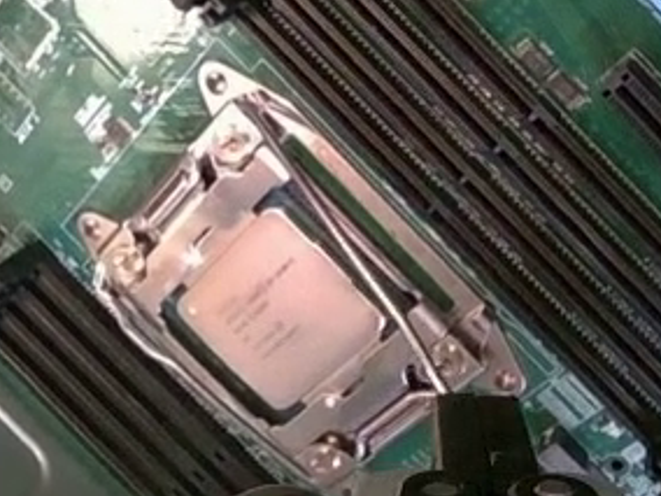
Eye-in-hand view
Operator: What's the distance from my viewpoint to the silver-grey square cpu at pixel (x=273, y=303)?
Robot: 22.0 centimeters.
Operator: Distance of the spot at (x=31, y=94) from the lens?
Robot: 23.3 centimeters.
Operator: How far away does the spot at (x=536, y=3) sit from the point where this was shot?
Robot: 17.8 centimeters.
Operator: the depth at the spot at (x=47, y=478)?
Robot: 27.1 centimeters.
Operator: How far is the spot at (x=252, y=459) from me, looking through this camera?
Robot: 25.4 centimeters.
Operator: How far off is the spot at (x=47, y=478) from the silver-grey square cpu at pixel (x=273, y=303)?
Robot: 9.8 centimeters.
